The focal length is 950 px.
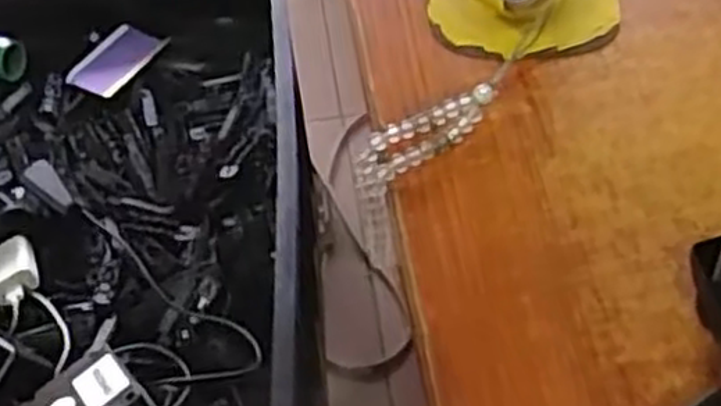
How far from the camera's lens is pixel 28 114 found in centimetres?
95.3

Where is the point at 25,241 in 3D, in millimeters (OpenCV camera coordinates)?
(-290, 33, 825)

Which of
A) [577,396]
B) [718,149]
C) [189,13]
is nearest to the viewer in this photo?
[577,396]

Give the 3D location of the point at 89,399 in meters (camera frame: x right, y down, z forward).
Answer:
(-0.178, 0.129, 0.629)

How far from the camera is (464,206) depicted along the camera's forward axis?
38.4 centimetres

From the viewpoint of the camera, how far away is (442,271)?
1.194 ft

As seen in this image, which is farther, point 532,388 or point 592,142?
point 592,142

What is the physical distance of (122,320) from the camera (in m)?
0.78

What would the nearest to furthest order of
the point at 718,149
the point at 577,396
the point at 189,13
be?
1. the point at 577,396
2. the point at 718,149
3. the point at 189,13

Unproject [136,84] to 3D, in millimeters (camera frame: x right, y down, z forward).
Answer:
(-227, -121, 968)

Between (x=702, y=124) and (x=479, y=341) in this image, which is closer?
(x=479, y=341)

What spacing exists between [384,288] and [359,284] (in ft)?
0.10

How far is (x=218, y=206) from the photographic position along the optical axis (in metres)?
0.85

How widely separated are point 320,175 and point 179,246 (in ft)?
1.31

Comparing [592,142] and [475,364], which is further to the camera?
[592,142]

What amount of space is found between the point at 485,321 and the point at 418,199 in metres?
0.07

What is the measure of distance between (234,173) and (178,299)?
14.5 cm

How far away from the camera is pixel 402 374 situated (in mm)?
1013

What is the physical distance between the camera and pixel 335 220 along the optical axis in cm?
116.6

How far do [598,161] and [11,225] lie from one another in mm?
592

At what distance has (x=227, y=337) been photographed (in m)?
0.75

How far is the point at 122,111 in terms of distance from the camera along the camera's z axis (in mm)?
936

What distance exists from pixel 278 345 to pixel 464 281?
1.110ft
